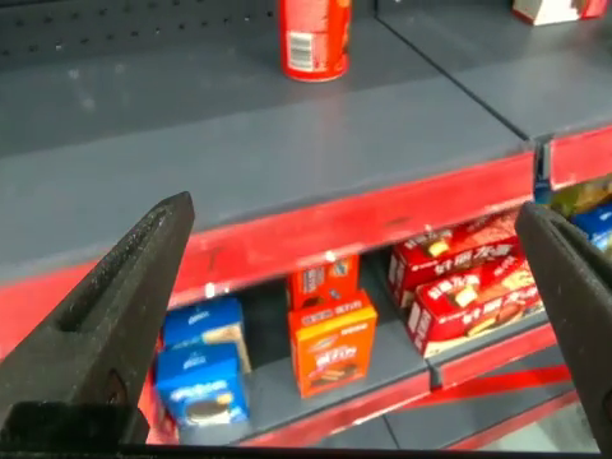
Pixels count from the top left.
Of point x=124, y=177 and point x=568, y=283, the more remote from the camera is point x=124, y=177.
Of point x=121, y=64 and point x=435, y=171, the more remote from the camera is point x=121, y=64.
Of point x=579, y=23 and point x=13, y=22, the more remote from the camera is point x=579, y=23.
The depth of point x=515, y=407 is 97.3 cm.
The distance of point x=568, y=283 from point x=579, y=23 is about 54.3 cm.
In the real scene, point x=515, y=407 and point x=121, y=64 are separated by 104.7 cm, point to point.
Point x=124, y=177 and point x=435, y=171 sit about 22.9 cm from each other.
